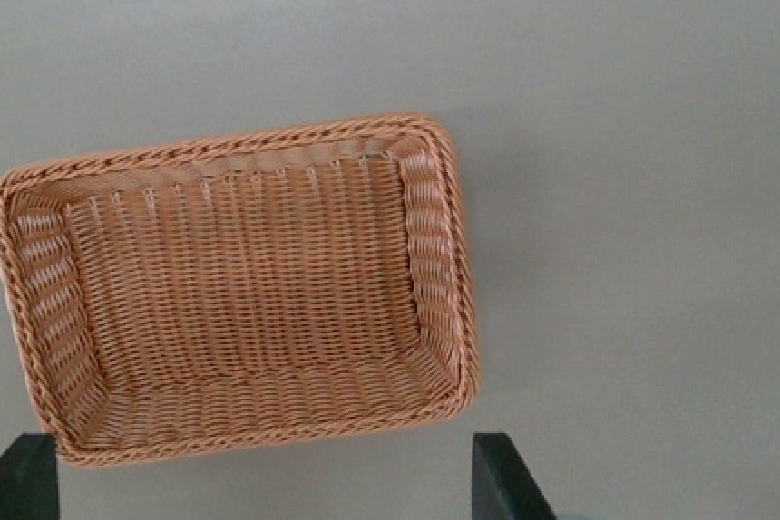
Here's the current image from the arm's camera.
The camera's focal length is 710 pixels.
The separation between the fingertips and the basket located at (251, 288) measures 41.8 cm.
